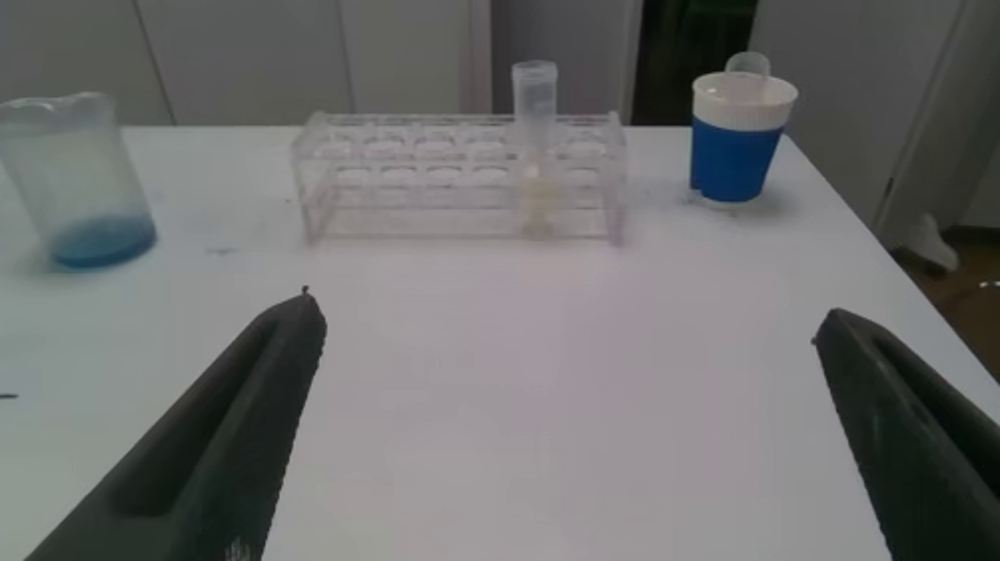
Q: Sanity check: how long is the cup at 745,98 really? Round it.
A: roughly 0.11 m
Q: Can you estimate how wide the cup at 745,98 actually is? Round it.
A: roughly 0.07 m
